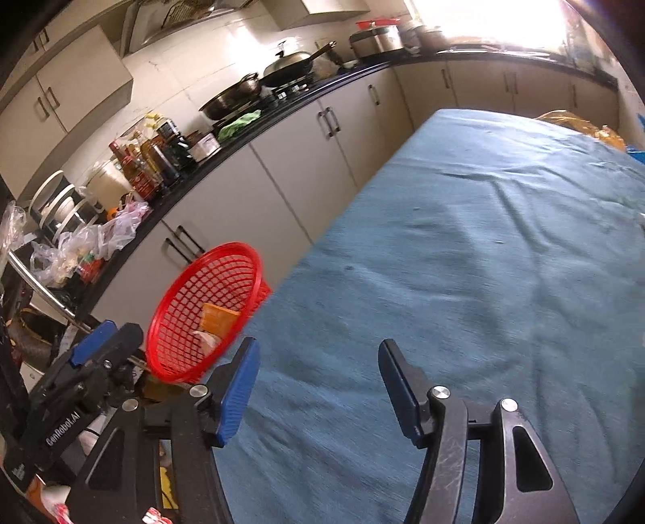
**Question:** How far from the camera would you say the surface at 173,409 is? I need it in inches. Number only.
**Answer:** 2.5

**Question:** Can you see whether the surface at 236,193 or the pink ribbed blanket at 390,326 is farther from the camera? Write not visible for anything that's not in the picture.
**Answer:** not visible

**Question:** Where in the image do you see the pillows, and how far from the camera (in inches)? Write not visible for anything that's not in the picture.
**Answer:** not visible

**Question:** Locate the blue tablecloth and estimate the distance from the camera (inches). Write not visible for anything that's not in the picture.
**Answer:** 464,262, 6.7 in

